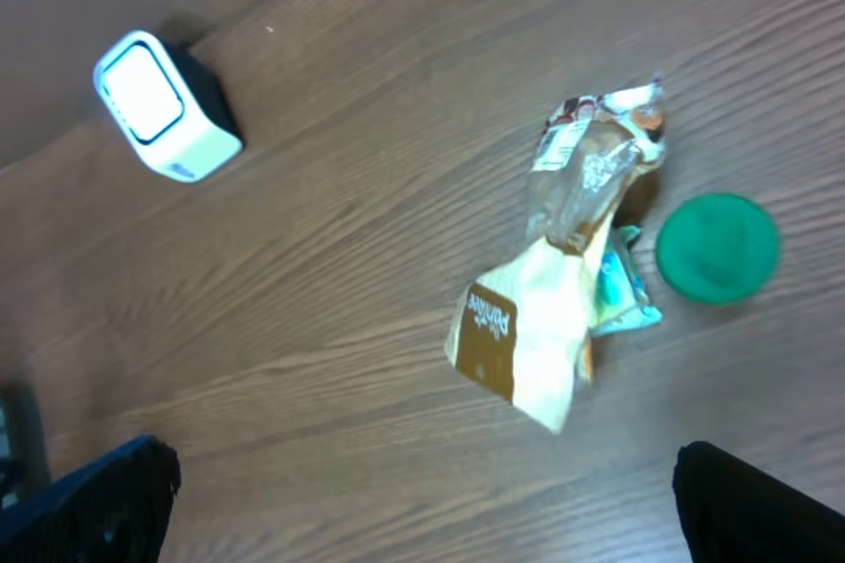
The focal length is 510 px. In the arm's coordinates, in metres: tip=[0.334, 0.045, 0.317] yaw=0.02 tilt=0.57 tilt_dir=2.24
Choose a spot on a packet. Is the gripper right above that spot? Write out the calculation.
Packet: pixel (528, 313)
Spot straight below the gripper: (568, 345)
Gap right in the image ≈ -0.025 m
Gap up in the image ≈ 0.017 m
Image right, in the arm's axes = (cos(yaw), sin(yaw)) = (cos(0.02), sin(0.02)) = (1.000, 0.020)
Image up, in the arm's axes = (-sin(yaw), cos(yaw)) = (-0.020, 1.000)
Move = gap right · image right + gap up · image up = -0.025 · (1.000, 0.020) + 0.017 · (-0.020, 1.000) = (-0.025, 0.017) m
Target = tip + move = (0.334, 0.045) + (-0.025, 0.017) = (0.309, 0.062) m
Length of the move = √((-0.025)² + 0.017²) = 0.030 m
Lined up (within 0.02 m)? 0.030 ≥ 0.02, so no
